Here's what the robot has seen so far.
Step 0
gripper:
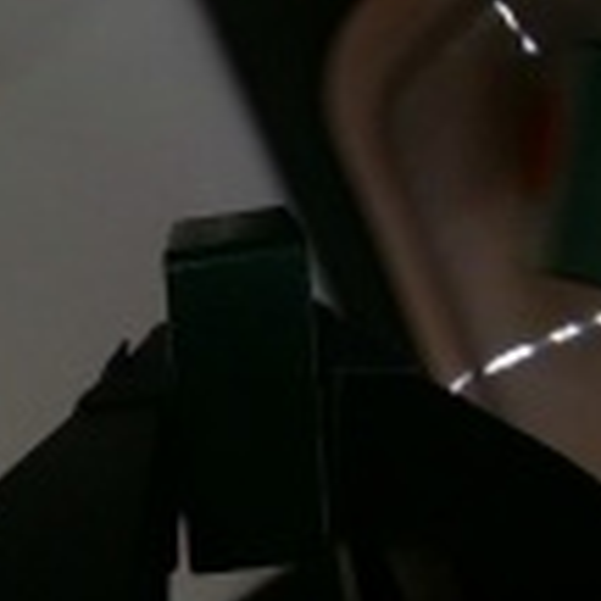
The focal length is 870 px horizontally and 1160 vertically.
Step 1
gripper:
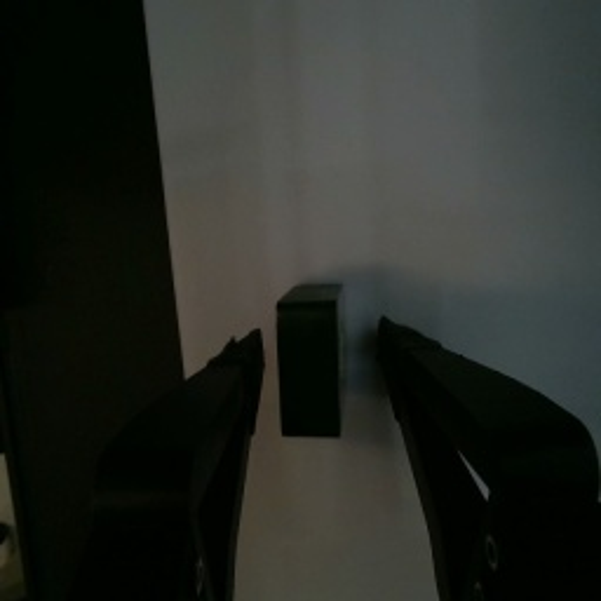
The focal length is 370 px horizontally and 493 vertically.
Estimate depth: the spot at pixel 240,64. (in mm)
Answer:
The spot at pixel 240,64 lies at roughly 151 millimetres from the camera.
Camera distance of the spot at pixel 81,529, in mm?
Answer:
In camera coordinates, the spot at pixel 81,529 has a depth of 189 millimetres.
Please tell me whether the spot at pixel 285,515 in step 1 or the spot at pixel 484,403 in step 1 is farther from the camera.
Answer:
Between the spot at pixel 285,515 in step 1 and the spot at pixel 484,403 in step 1, the one lying at greater depth is the spot at pixel 285,515 in step 1.
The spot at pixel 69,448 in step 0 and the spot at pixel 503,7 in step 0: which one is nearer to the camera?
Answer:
Between the spot at pixel 69,448 in step 0 and the spot at pixel 503,7 in step 0, the one more in the foreground is the spot at pixel 69,448 in step 0.
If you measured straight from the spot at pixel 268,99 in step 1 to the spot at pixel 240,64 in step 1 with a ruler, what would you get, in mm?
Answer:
The distance from the spot at pixel 268,99 in step 1 to the spot at pixel 240,64 in step 1 is 16 millimetres.
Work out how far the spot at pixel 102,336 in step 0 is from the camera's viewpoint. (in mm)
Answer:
From the lens, the spot at pixel 102,336 in step 0 is about 233 millimetres away.
